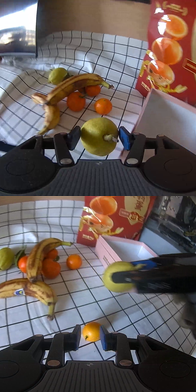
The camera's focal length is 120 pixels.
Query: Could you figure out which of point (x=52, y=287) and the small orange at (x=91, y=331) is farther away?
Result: point (x=52, y=287)
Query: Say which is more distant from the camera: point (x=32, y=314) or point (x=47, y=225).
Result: point (x=47, y=225)
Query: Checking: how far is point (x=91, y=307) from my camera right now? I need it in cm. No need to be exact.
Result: 25
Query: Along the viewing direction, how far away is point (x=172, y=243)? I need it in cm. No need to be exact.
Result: 41
